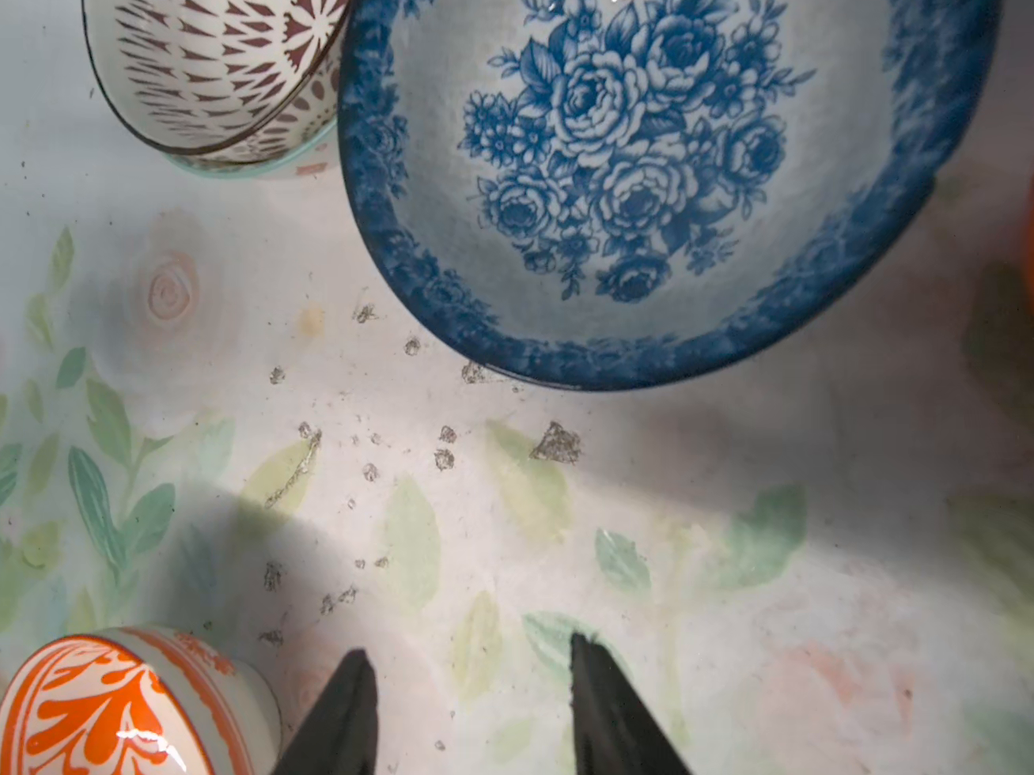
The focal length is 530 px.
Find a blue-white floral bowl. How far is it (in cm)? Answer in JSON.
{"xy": [667, 72], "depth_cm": 14.6}
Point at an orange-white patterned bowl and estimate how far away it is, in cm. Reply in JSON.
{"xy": [134, 727], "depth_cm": 22.3}
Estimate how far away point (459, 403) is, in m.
0.20
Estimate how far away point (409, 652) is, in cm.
19.9
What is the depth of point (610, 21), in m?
0.14
